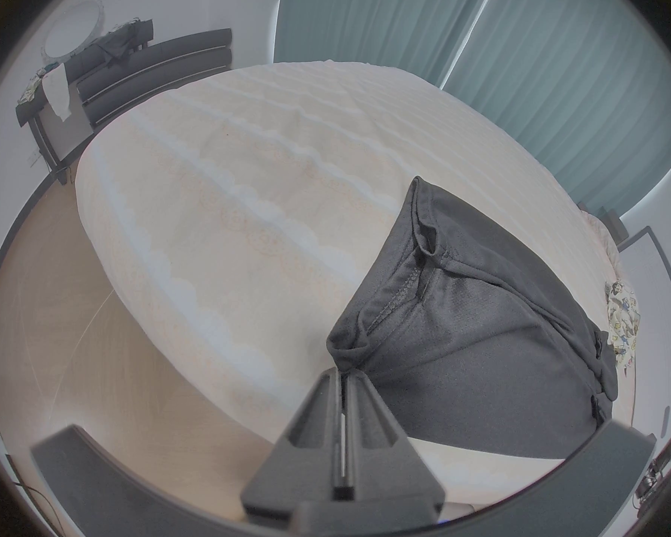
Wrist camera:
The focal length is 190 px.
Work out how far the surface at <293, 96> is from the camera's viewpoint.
246 mm
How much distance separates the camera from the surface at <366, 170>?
177 mm
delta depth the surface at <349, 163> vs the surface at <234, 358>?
90 mm
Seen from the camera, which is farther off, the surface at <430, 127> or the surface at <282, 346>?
The surface at <430, 127>
